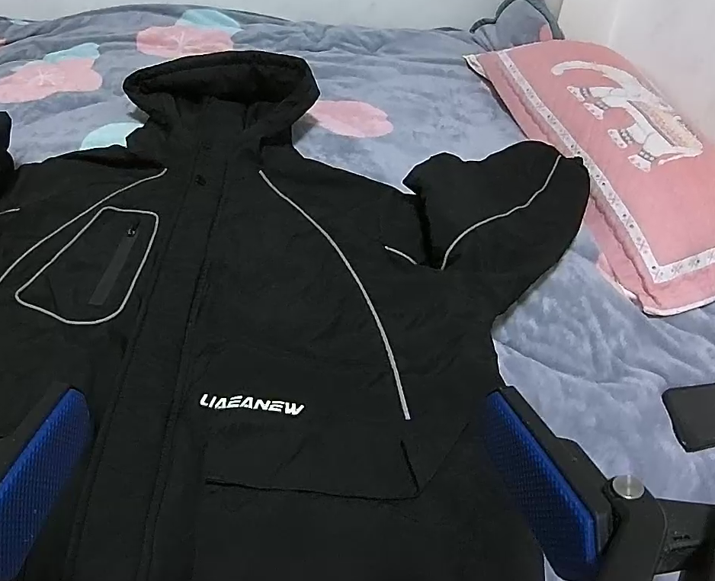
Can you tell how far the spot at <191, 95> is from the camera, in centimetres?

about 61.8 cm

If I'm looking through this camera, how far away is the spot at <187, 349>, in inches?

about 13.6 in

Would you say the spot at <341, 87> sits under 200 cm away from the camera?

yes

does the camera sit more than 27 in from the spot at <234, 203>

no

